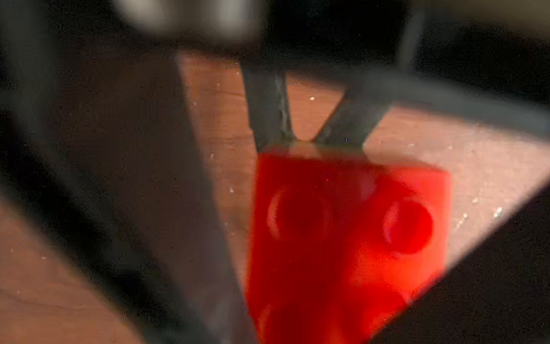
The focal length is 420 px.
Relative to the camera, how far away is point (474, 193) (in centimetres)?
19.9

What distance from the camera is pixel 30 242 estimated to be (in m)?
0.219

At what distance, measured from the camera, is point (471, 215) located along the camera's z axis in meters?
0.201

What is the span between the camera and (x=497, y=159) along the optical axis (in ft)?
0.643

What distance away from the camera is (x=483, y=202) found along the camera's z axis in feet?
0.654

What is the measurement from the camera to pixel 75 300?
0.221 m
